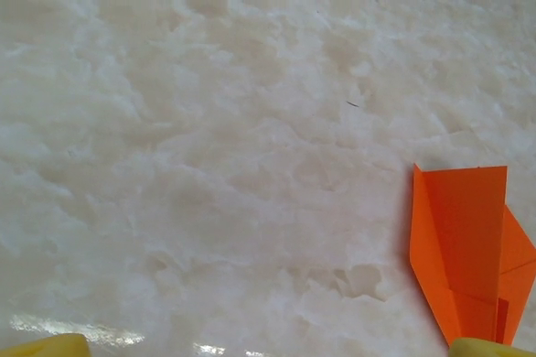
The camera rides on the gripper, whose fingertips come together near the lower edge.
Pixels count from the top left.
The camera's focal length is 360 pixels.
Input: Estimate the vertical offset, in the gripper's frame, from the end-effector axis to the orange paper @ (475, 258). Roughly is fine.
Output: 0.08 m down
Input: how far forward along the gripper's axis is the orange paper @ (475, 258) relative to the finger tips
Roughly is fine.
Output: roughly 0.17 m
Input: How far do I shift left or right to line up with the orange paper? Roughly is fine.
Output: 0.16 m to the right
